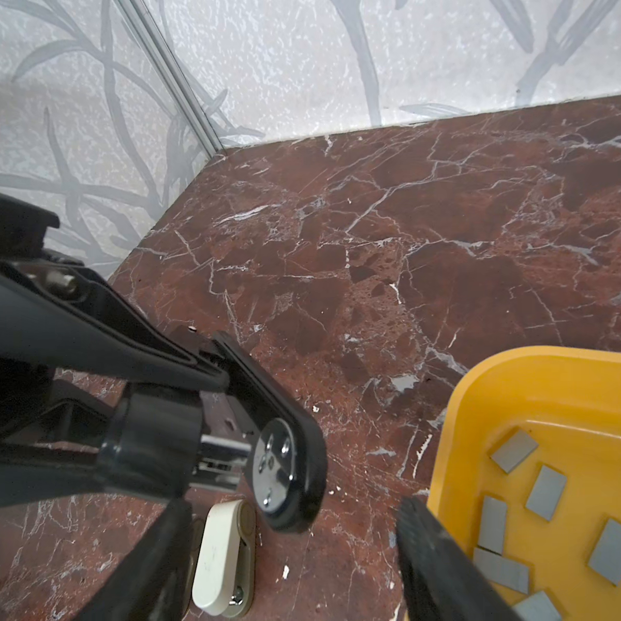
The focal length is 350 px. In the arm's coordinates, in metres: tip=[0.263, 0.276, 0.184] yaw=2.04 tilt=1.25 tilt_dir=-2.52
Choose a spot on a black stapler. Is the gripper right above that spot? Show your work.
Black stapler: pixel (291, 472)
Spot straight below the gripper: (307, 526)
Offset right in the image: about -0.004 m
Offset up in the image: about 0.013 m
Image right, in the arm's axes = (cos(yaw), sin(yaw)) = (cos(2.04), sin(2.04)) = (-0.452, 0.892)
Image up, in the arm's axes = (-sin(yaw), cos(yaw)) = (-0.892, -0.452)
Move = offset right * image right + offset up * image up = -0.004 * (-0.452, 0.892) + 0.013 * (-0.892, -0.452) = (-0.010, -0.009) m
Goal = tip + move = (0.263, 0.276) + (-0.010, -0.009) = (0.253, 0.267) m
Distance to move = sqrt((-0.010)^2 + (-0.009)^2) = 0.013 m
Lined up (within 0.02 m)? 0.013 < 0.02, so yes
